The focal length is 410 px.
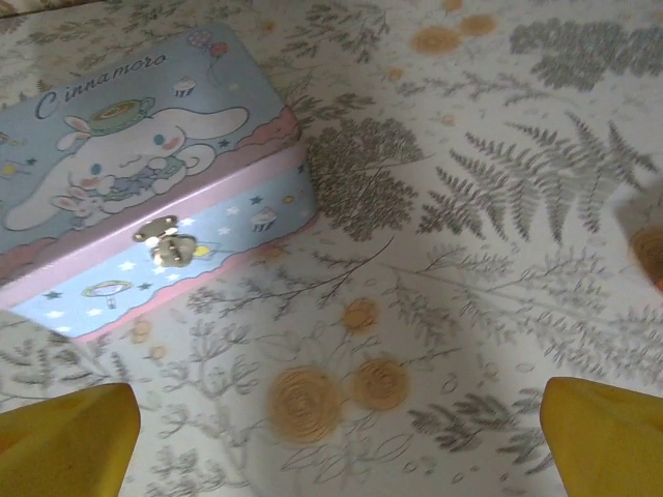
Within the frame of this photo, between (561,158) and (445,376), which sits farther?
(561,158)

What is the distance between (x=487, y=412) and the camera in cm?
19.5

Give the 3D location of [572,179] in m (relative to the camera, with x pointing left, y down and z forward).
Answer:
(-0.152, -0.044, 0.256)

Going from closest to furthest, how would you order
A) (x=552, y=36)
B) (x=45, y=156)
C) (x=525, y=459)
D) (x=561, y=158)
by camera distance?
(x=525, y=459)
(x=45, y=156)
(x=561, y=158)
(x=552, y=36)

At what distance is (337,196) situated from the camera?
271 mm

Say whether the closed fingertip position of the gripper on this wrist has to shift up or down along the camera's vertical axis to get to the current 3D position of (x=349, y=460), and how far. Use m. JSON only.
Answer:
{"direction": "down", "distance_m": 0.066}

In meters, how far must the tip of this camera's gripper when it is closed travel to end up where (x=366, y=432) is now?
0.118

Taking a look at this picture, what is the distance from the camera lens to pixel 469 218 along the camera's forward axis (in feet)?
0.822

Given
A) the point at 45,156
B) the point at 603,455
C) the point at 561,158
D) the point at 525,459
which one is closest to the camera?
the point at 603,455

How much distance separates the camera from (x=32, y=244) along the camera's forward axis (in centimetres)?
18.6

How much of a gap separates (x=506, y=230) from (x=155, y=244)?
19.8cm

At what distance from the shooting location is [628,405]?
74 millimetres

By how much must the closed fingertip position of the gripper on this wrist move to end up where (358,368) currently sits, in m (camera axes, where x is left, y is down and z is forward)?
(-0.012, 0.028, 0.120)

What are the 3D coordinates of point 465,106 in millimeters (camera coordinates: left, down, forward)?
(-97, -106, 299)

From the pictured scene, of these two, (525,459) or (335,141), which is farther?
(335,141)

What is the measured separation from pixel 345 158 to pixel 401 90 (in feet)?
0.262

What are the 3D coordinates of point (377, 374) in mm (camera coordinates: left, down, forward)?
(-22, 66, 211)

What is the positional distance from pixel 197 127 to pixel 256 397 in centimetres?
14.5

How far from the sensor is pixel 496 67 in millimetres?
316

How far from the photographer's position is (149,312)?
0.244m

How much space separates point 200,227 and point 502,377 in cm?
17.3

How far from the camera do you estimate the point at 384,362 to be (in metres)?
0.213

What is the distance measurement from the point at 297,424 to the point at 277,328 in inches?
2.06

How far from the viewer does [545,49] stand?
32.0 cm

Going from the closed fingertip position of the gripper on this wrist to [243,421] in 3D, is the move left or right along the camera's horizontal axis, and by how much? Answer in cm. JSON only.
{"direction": "left", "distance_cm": 4.8}

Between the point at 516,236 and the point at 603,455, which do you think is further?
the point at 516,236

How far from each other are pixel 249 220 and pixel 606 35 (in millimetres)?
321
